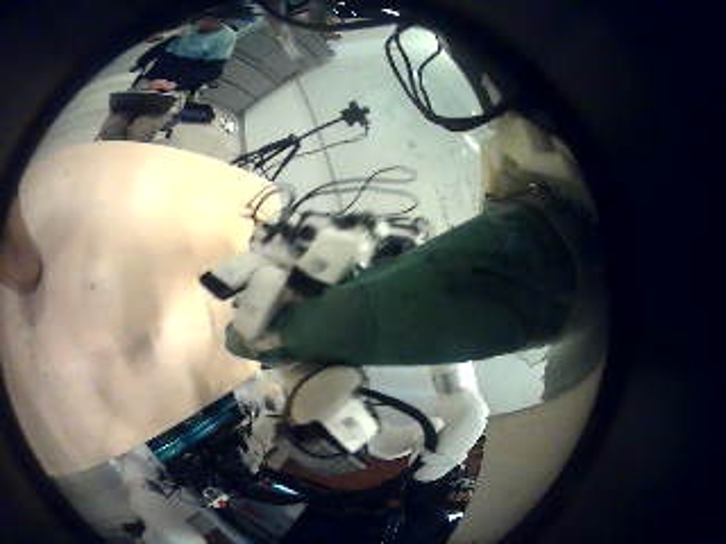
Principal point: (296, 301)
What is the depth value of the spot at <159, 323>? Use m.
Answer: 0.322 m
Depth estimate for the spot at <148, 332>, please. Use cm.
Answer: 29.7 cm
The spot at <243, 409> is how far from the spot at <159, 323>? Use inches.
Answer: 15.4 in
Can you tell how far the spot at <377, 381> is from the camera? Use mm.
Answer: 1053 mm
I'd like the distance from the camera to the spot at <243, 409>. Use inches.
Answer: 19.9 in
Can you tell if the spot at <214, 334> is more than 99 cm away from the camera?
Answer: no
